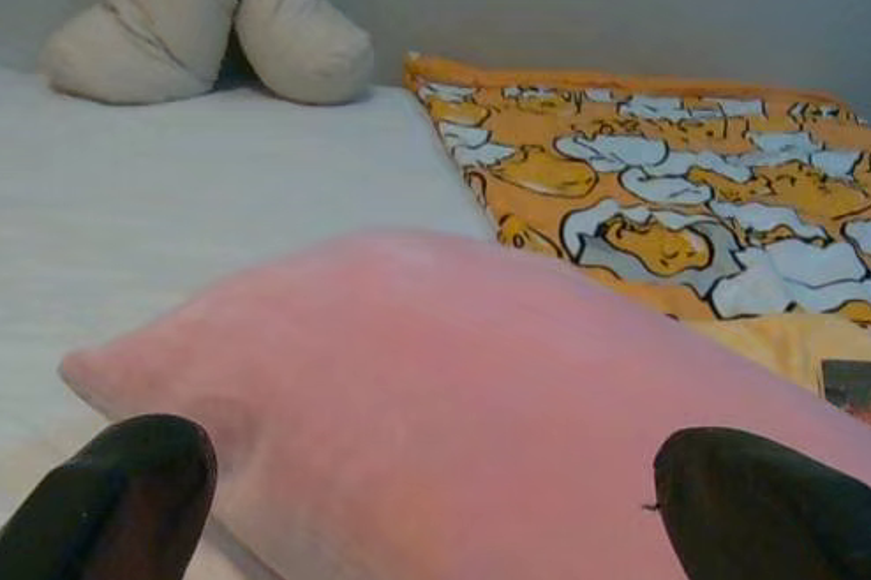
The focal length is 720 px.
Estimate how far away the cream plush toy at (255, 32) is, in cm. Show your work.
Actual span: about 44.5 cm
Endpoints: (57, 32), (364, 32)
Apparent span = 364 - 57 = 307 px
Depth = focal length * actual span / apparent span = 720 * 44.5 / 307 = 104.4 cm
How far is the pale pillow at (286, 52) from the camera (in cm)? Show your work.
Actual span: about 15.0 cm
Endpoints: (259, 75), (337, 10)
Apparent span = sqrt((337 - 259)^2 + (75 - 10)^2) = 102 px
Depth = focal length * actual span / apparent span = 720 * 15.0 / 102 = 105.9 cm
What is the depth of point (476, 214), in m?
0.791
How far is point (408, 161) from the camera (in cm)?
90.9
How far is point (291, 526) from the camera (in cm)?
28.2
